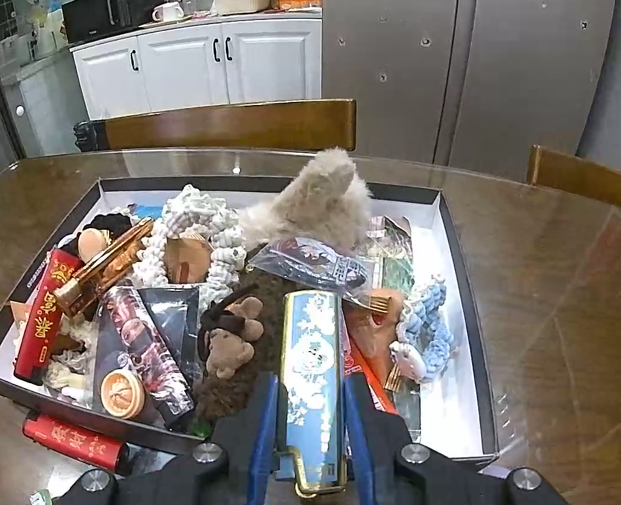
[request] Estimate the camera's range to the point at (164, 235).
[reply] Approx. 20.7 cm
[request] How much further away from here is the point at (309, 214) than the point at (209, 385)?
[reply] Approx. 8.7 cm
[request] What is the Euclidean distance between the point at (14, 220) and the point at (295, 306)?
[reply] Approx. 42.4 cm
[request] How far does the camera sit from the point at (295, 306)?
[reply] Approx. 13.8 cm
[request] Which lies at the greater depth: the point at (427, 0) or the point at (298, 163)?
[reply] The point at (427, 0)
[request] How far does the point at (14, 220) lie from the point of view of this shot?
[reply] Approx. 35.0 cm
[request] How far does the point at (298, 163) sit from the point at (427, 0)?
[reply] Approx. 83.5 cm
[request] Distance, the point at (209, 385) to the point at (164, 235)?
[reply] Approx. 10.4 cm
